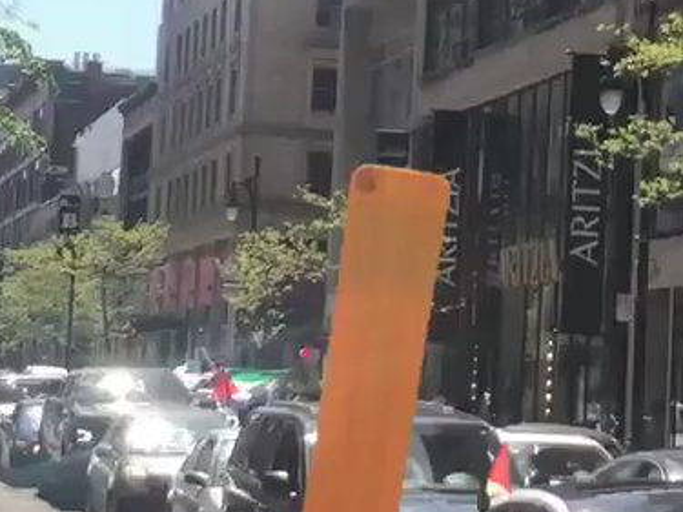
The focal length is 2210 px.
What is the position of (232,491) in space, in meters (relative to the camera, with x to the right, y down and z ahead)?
(-0.92, 2.01, 19.45)

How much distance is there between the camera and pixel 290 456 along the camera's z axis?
18.0 metres

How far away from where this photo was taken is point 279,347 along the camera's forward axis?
73.8 meters

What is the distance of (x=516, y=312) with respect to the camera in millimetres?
50366

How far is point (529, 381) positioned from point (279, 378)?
5.62 m

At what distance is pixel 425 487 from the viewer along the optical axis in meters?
17.6

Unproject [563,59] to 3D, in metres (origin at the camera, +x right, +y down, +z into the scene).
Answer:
(4.64, -4.13, 46.26)

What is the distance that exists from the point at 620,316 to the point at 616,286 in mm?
12449

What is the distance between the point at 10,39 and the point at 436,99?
37.0 metres

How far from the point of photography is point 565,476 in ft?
64.7

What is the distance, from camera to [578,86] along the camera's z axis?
40.4 m

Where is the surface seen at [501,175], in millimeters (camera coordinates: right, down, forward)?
(3635, -1817, 50418)

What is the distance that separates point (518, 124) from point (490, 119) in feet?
4.63

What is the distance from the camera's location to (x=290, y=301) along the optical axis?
73.9m

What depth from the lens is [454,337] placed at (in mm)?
53419

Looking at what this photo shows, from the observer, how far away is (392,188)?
2.62 meters
